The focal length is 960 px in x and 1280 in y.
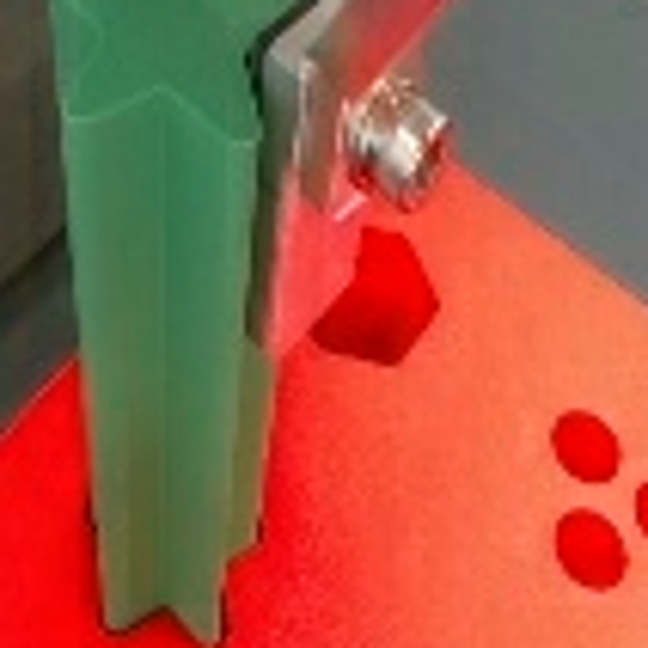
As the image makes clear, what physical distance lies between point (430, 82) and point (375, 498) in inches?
6.91

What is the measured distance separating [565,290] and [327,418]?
0.221 feet

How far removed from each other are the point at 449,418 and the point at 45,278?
135 millimetres

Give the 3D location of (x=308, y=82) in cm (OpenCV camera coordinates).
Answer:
(-0.2, -2.0, 10.7)

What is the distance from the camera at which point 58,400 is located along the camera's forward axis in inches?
8.28

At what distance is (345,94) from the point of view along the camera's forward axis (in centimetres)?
10.9

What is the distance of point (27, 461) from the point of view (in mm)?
202

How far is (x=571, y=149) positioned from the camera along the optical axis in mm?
348

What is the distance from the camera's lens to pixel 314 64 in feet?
0.350

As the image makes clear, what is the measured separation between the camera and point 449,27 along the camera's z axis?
1.224 ft

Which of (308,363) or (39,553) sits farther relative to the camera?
(308,363)

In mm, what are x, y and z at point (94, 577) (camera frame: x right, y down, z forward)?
(-47, 39, 192)

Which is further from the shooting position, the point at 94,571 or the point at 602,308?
the point at 602,308

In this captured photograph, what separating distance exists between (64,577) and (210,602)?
0.035m

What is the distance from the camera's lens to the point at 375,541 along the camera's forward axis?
0.206m

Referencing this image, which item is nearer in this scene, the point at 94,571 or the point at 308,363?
the point at 94,571

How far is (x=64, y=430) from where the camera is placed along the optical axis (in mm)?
207

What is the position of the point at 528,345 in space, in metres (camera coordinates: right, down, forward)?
(0.047, 0.004, 0.237)

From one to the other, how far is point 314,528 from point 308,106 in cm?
10.9

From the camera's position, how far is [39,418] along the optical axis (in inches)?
8.19
